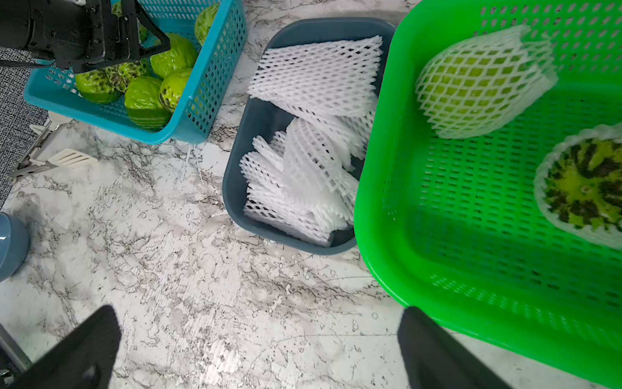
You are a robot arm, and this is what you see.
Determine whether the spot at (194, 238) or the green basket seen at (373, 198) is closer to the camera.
green basket seen at (373, 198)
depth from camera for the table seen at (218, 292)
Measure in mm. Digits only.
365
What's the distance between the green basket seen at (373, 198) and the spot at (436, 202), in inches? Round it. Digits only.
4
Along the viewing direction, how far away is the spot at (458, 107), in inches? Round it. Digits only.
11
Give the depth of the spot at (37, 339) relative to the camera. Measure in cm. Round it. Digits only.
41
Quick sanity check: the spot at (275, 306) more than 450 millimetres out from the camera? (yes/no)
No.
